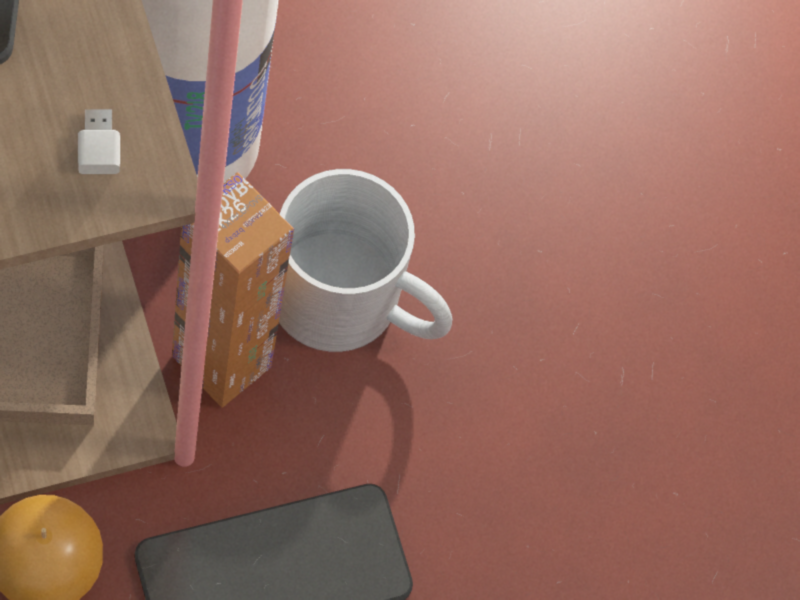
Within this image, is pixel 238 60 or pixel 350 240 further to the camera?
pixel 350 240

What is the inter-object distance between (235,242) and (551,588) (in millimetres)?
296

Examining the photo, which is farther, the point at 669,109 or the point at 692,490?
the point at 669,109

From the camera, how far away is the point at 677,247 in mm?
1577

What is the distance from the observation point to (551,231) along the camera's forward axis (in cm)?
157.3

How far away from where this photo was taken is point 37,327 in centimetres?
149.8

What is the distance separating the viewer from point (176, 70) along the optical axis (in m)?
1.40

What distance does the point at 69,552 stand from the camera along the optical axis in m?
1.40

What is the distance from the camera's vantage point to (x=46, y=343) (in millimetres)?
1495

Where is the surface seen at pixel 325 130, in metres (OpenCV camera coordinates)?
(-0.045, -0.102, 1.583)

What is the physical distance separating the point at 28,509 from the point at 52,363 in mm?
109

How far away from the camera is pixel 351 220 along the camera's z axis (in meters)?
1.53

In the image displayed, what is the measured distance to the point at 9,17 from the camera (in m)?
1.21

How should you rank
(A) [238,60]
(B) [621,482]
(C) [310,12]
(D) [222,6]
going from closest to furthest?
(D) [222,6]
(A) [238,60]
(B) [621,482]
(C) [310,12]

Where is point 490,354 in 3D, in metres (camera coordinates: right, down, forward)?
(0.053, 0.032, 1.536)

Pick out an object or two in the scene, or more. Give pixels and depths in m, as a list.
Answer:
- mug (352, 252): 1.549 m
- phone (284, 553): 1.466 m

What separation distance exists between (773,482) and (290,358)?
11.41 inches

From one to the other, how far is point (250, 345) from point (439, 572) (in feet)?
0.55
